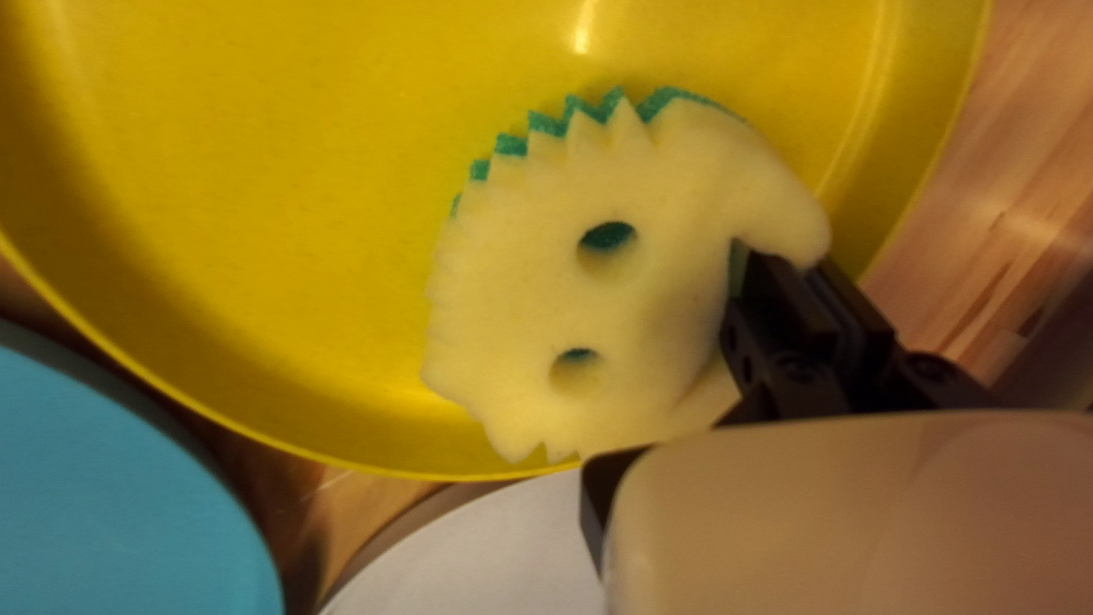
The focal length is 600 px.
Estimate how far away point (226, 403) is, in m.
0.165
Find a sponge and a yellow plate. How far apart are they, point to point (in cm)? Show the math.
Sponge: at (578, 291), depth ≈ 14.3 cm
Yellow plate: at (245, 137), depth ≈ 15.0 cm
Gap across the image ≈ 9.1 cm
Depth gap = 15.0 − 14.3 = 0.7 cm
Distance = √(gap across the image² + depth gap²) = √(9.1² + 0.7²) = 9.1 cm
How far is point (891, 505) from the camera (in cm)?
6.7
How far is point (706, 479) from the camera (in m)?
0.072
